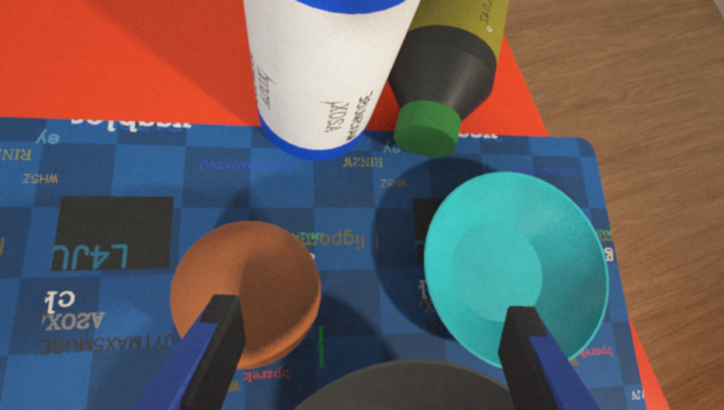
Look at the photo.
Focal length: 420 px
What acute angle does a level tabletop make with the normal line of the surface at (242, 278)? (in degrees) 81
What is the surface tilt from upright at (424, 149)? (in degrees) 0
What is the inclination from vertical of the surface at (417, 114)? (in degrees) 55
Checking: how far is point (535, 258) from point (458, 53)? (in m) 0.11
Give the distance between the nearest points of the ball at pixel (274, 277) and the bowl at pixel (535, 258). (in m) 0.05
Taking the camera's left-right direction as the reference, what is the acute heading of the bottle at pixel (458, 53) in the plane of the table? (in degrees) 75
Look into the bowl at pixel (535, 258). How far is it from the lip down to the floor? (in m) 0.02
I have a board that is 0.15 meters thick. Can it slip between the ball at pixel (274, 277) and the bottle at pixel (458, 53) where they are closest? no
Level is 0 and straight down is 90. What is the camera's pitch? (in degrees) 72
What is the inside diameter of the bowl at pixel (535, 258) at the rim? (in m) 0.09
